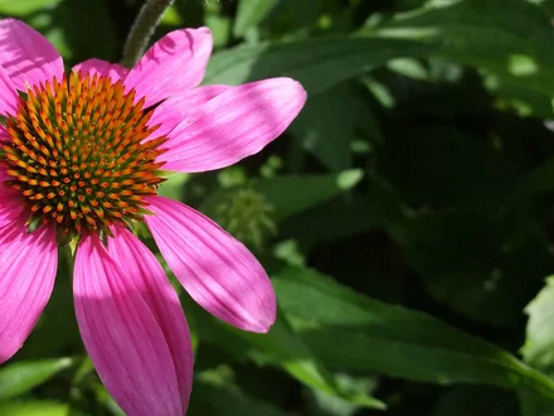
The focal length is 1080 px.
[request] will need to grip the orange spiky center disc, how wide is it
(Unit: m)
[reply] 0.029 metres.
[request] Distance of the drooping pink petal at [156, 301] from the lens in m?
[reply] 0.192 metres.
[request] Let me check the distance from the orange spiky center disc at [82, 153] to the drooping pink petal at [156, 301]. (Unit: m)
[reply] 0.033 metres.
